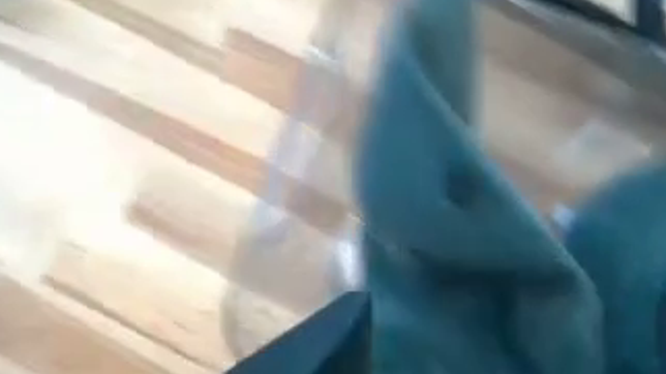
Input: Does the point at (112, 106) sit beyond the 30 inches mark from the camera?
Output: no
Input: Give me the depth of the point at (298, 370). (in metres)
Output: about 0.077 metres
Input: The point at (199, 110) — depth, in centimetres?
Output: about 36.1 centimetres
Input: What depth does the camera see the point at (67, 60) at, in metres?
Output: about 0.374 metres
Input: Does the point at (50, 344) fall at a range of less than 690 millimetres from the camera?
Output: yes
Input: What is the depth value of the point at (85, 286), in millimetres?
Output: about 371 millimetres
